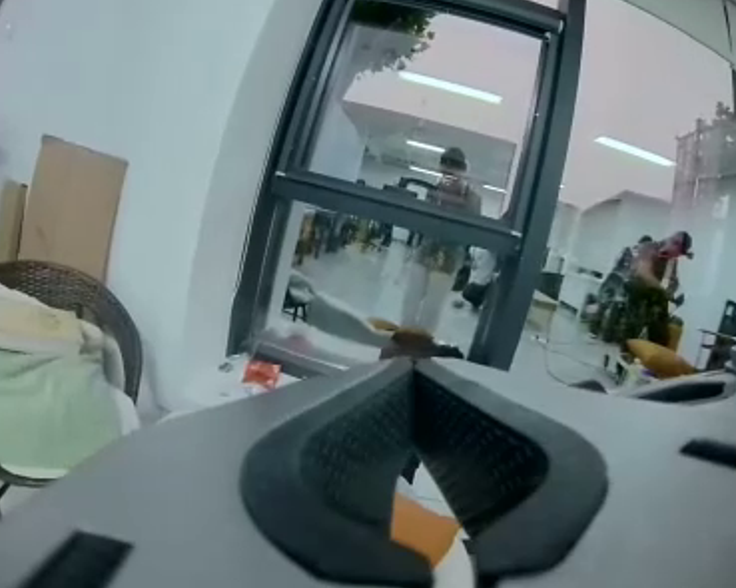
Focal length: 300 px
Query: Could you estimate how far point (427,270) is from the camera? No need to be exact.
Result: 1.22 m.
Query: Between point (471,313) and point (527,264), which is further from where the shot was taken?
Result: Point (471,313).
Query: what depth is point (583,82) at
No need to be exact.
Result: 0.77 m.
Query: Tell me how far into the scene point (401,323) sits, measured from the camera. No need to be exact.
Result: 1.33 m.
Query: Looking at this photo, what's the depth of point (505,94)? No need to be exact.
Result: 0.82 m.
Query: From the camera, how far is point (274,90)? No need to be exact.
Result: 0.77 m.
